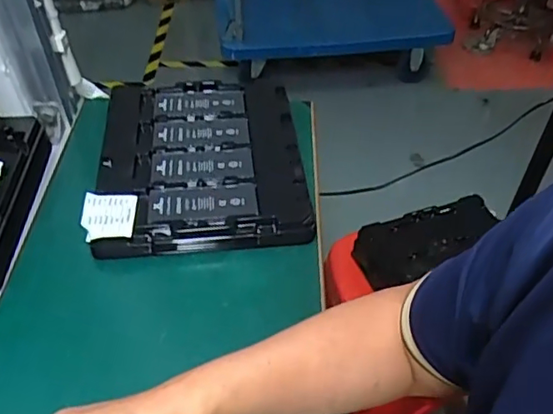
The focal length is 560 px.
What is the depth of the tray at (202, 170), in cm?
63.6
